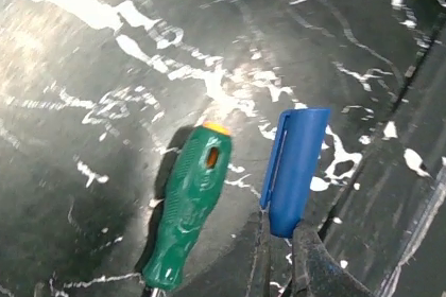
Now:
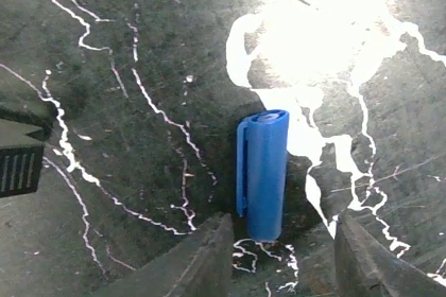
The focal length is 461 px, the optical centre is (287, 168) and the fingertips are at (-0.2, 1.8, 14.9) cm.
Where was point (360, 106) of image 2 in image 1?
out of view
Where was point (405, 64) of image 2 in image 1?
out of view
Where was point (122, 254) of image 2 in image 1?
[34, 135]
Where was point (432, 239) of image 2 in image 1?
[231, 47]
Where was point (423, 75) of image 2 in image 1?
out of view
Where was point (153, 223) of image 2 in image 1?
[40, 105]
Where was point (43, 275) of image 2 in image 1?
out of view
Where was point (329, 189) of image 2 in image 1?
[138, 40]
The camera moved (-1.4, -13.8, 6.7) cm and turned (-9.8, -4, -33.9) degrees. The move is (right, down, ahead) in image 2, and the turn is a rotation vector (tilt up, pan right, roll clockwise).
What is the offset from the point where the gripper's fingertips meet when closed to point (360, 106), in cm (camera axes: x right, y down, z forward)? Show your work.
Match in image 1: out of view, so can't triangulate
Estimated depth ≈ 14.5 cm
Right of the camera = (x - centre x) * depth / focal length = (360 - 287) * 14.5 / 461 = 2.3 cm
Down from the camera = (y - centre y) * depth / focal length = (106 - 168) * 14.5 / 461 = -2.0 cm
From the fingertips = (right, down, depth) - fingertips = (2.3, -2.0, 14.5) - (-0.2, 1.8, 14.9) = (2.5, -3.8, -0.4) cm
Between the fingers? no
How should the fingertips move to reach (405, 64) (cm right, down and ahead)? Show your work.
Match in image 1: out of view, so can't triangulate
Estimated depth ≈ 14.3 cm
Right of the camera = (x - centre x) * depth / focal length = (405 - 287) * 14.3 / 461 = 3.7 cm
Down from the camera = (y - centre y) * depth / focal length = (64 - 168) * 14.3 / 461 = -3.2 cm
From the fingertips = (right, down, depth) - fingertips = (3.7, -3.2, 14.3) - (-0.2, 1.8, 14.9) = (3.9, -5.0, -0.6) cm
Between the fingers? no
